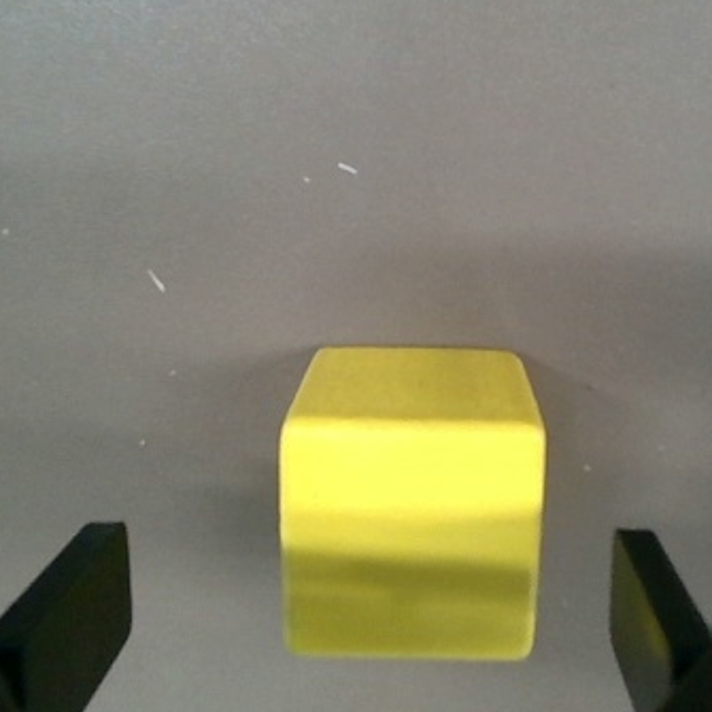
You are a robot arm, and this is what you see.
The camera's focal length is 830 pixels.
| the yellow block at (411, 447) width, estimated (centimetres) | 5 |
